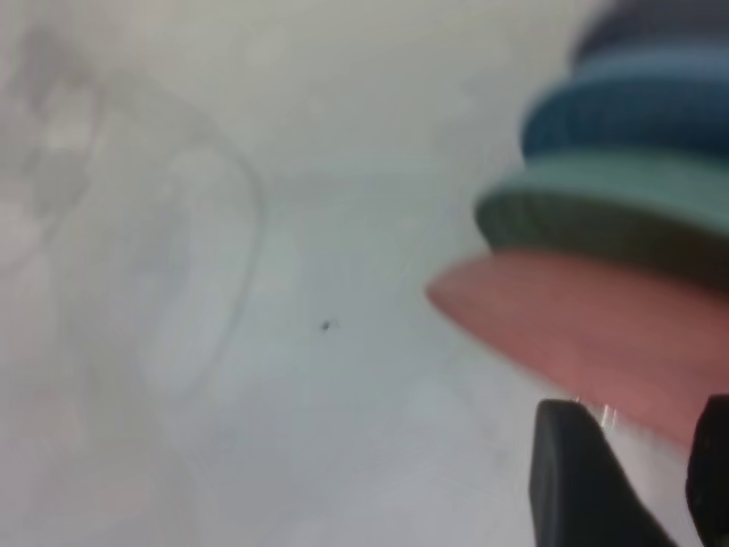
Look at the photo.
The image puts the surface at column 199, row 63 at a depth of four hundred ninety-four millimetres.
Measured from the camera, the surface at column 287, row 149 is four hundred fifty-one millimetres away.
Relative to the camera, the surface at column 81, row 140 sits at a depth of five hundred seventeen millimetres.
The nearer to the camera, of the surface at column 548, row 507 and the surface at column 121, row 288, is the surface at column 548, row 507.
